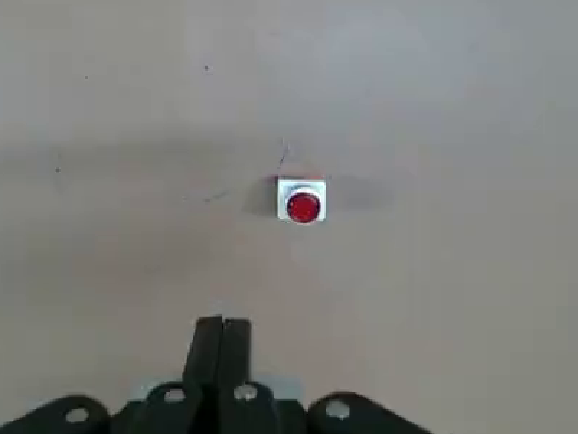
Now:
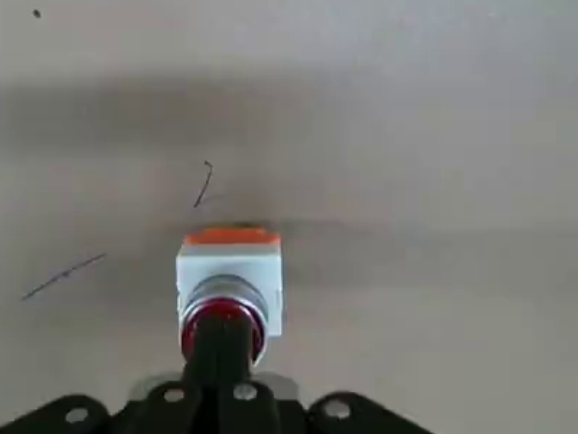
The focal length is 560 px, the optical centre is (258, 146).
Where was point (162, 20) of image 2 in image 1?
[267, 75]
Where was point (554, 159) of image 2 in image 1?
[457, 149]
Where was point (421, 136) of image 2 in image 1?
[391, 135]
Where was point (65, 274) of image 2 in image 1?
[209, 201]
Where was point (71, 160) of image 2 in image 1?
[217, 142]
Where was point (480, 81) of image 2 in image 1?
[420, 109]
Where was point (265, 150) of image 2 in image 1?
[314, 140]
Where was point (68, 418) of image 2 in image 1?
on the gripper
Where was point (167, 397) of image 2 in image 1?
on the gripper
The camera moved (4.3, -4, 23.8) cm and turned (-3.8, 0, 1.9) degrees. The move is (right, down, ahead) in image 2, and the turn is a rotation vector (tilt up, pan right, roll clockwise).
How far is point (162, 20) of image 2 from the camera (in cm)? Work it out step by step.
In image 1: (267, 75)
Lens distortion: small
Corrected for the turn = (267, 75) rotated by (3.8, 0, -1.9) degrees = (264, 37)
Parallax in x = 264 − 162 = 102 px
Pixels from centre = 264 − 258 = 6 px
Depth = (focal length × move right − pixels from centre × move ahead) ÷ parallax = (560 × 4.3 − 6 × 23.8) ÷ 102 = (2408 − 142.8) ÷ 102 = 2265.2 ÷ 102 = 22.2 cm
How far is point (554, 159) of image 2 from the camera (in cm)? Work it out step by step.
In image 1: (457, 149)
Lens distortion: small
Corrected for the turn = (457, 149) rotated by (3.8, 0, -1.9) degrees = (457, 105)
Parallax in x = 457 − 554 = -97 px
Pixels from centre = 457 − 258 = 199 px
Depth = (focal length × move right − pixels from centre × move ahead) ÷ parallax = (560 × 4.3 − 199 × 23.8) ÷ (-97) = (2408 − 4736.2) ÷ (-97) = -2328.2 ÷ (-97) = 24.0 cm
